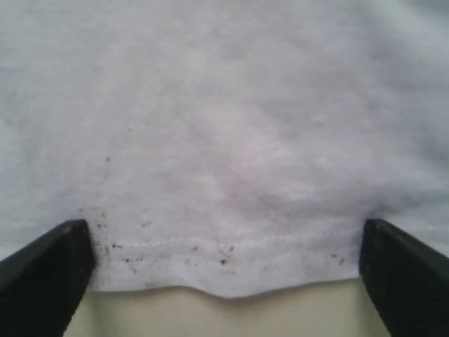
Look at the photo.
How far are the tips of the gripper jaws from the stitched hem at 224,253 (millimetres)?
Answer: 6 mm.
